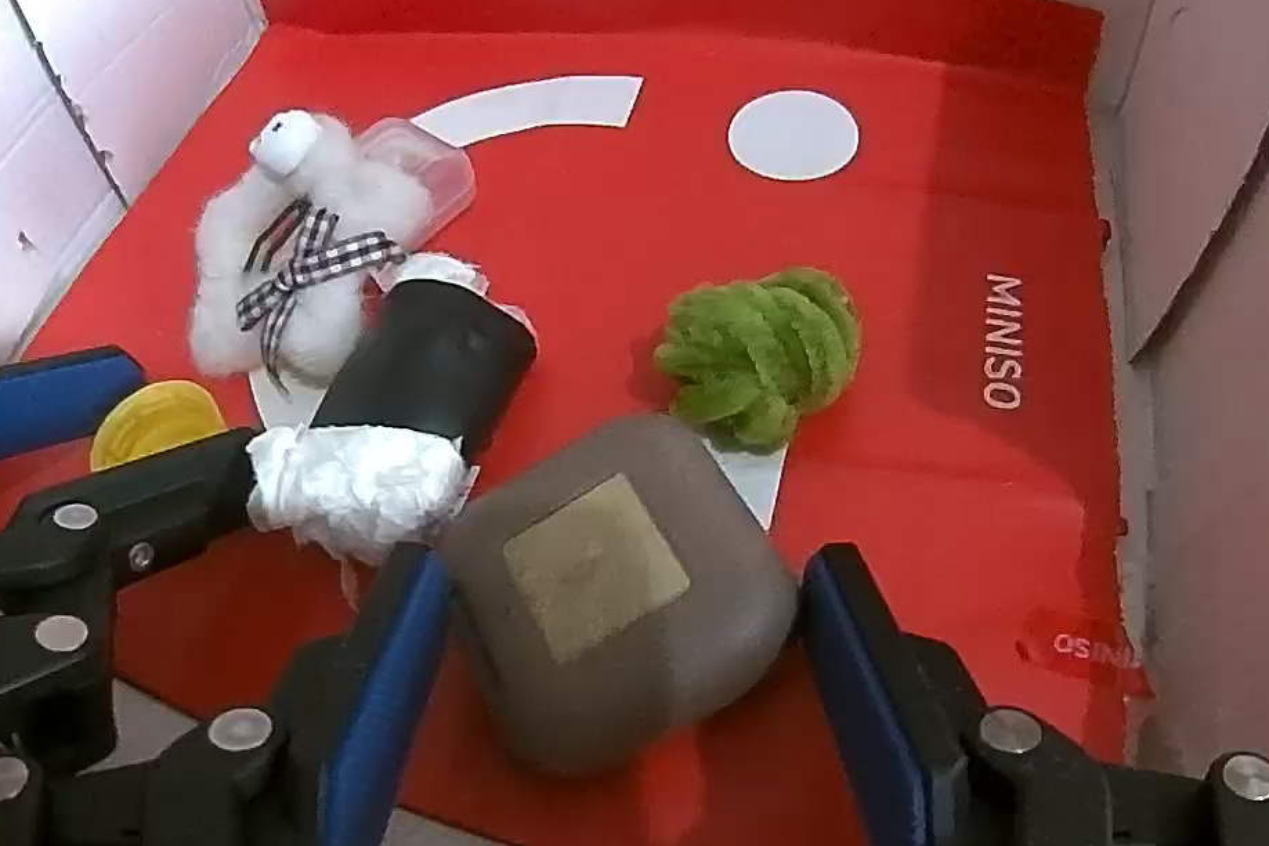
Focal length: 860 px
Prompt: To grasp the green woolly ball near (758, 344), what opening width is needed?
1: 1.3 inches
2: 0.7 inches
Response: 1: 1.3 inches

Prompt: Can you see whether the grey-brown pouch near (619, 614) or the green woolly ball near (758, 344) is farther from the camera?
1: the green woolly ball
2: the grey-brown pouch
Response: 1: the green woolly ball

